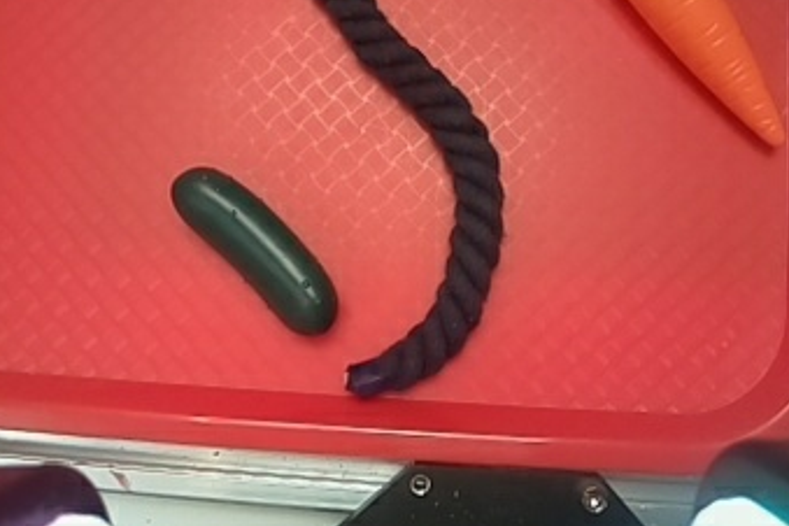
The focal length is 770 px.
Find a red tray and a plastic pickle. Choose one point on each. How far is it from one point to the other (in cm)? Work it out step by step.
Red tray: pixel (24, 387), depth ≈ 28.1 cm
Plastic pickle: pixel (257, 252), depth ≈ 27.2 cm
Difference across the image ≈ 10.2 cm
Depth difference = 28.1 − 27.2 = 0.9 cm
Total distance = √(difference across the image² + depth difference²) = √(10.2² + 0.9²) = 10.2 cm
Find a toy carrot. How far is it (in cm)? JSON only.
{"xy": [687, 19], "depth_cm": 27.3}
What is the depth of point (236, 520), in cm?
28.5
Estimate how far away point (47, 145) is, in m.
0.295
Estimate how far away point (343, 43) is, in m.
0.296
